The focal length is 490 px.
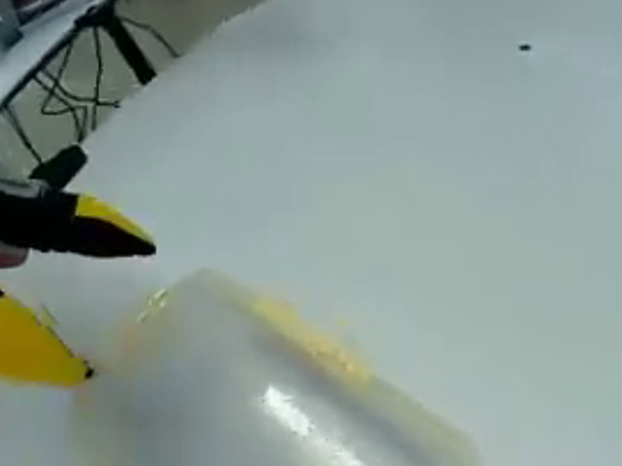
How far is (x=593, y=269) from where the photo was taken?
0.772 feet

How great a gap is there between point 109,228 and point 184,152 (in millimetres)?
254

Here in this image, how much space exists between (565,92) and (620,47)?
0.109 meters

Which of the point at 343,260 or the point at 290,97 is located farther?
the point at 290,97

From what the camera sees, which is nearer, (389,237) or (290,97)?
(389,237)

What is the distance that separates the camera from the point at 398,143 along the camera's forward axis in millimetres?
363

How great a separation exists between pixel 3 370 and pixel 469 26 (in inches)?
19.57

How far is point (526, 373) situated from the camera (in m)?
0.213

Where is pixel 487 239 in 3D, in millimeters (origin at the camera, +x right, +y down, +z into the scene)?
(104, 2, 275)

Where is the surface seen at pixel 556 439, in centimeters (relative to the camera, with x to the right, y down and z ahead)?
(11.3, 9.1, 18.5)

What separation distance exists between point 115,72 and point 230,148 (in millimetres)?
3137

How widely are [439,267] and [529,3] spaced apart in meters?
0.383

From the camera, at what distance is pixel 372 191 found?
1.103 feet

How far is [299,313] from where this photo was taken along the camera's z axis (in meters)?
0.288

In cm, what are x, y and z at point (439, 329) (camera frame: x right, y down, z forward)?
(6.8, 5.0, 24.7)

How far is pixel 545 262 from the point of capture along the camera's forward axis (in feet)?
0.820

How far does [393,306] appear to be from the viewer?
267mm

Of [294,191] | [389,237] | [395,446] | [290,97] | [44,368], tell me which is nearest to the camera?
[44,368]

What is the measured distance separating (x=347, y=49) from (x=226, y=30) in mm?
293

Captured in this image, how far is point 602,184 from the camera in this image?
0.887ft

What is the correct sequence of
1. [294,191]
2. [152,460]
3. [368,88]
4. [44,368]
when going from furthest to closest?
1. [368,88]
2. [294,191]
3. [152,460]
4. [44,368]

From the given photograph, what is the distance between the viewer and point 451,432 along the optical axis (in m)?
0.207
